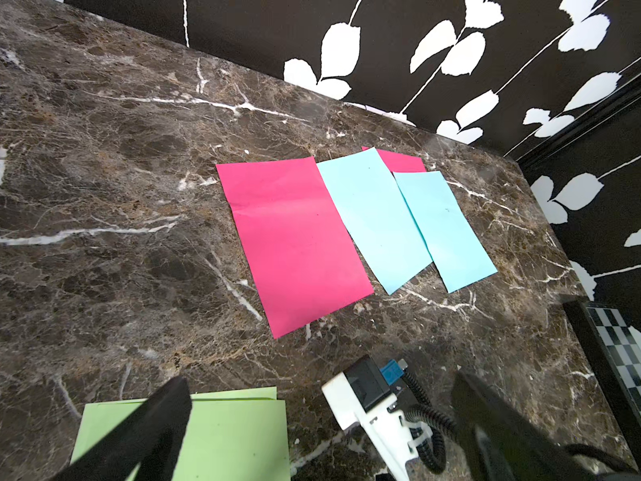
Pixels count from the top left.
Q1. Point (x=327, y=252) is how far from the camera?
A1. 35cm

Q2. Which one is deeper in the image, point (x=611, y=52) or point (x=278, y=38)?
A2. point (x=611, y=52)

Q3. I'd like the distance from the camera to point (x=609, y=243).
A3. 65cm

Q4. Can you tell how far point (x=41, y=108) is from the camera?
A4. 27cm

